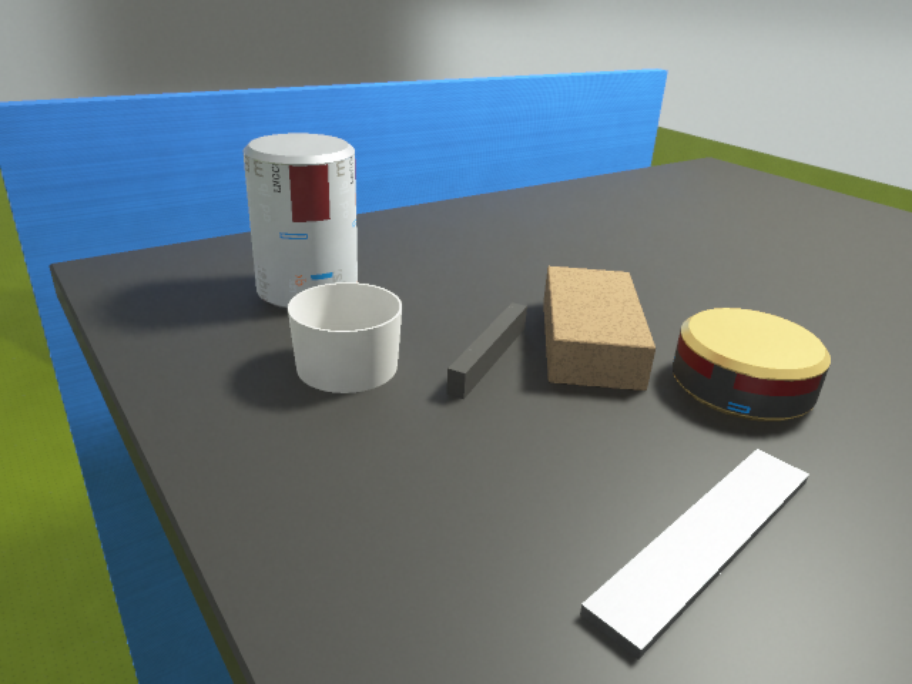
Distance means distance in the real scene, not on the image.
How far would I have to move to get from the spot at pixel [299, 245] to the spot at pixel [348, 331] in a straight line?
110 millimeters
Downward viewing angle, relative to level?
29 deg
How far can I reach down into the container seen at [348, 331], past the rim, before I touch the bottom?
35 millimeters
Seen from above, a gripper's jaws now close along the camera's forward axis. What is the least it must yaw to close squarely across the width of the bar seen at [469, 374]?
65 deg
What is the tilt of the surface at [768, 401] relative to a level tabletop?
90 deg
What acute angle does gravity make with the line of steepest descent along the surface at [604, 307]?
90 deg
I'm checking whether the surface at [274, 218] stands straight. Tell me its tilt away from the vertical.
0 deg
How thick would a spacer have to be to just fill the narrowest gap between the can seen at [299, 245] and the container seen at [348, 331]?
43 millimeters
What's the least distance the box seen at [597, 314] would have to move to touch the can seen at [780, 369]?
18 millimeters
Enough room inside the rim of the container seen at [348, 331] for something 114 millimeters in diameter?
no
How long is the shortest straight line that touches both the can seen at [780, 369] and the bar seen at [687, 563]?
33 millimeters
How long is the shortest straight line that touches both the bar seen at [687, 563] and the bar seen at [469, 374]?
139 millimeters
